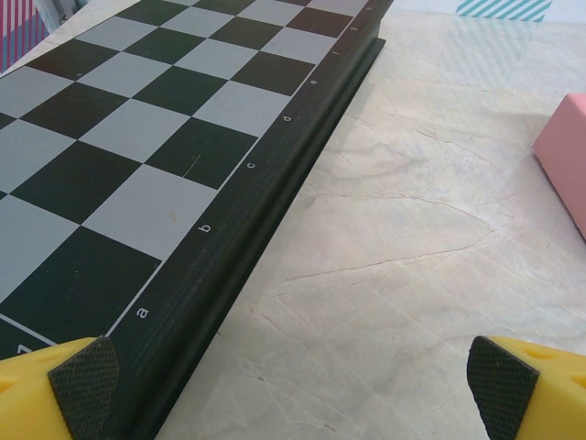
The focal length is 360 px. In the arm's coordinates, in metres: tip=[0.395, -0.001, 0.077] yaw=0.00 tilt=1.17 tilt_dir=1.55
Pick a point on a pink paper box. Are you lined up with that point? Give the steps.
Pink paper box: pixel (560, 146)
Where the gripper would land if it went straight down: (282, 414)
Error right in the image ≈ 0.163 m
Error up in the image ≈ 0.137 m
Image right, in the arm's axes = (cos(yaw), sin(yaw)) = (cos(0.00), sin(0.00)) = (1.000, 0.000)
Image up, in the arm's axes = (-sin(yaw), cos(yaw)) = (0.000, 1.000)
Move = error right × image right + error up × image up = 0.163 × (1.000, 0.000) + 0.137 × (0.000, 1.000) = (0.163, 0.137) m
New position = tip + move = (0.395, -0.001) + (0.163, 0.137) = (0.558, 0.136) m
Distance to move = √(0.163² + 0.137²) = 0.213 m
Lined up (within 0.02 m)? 0.213 ≥ 0.02, so no
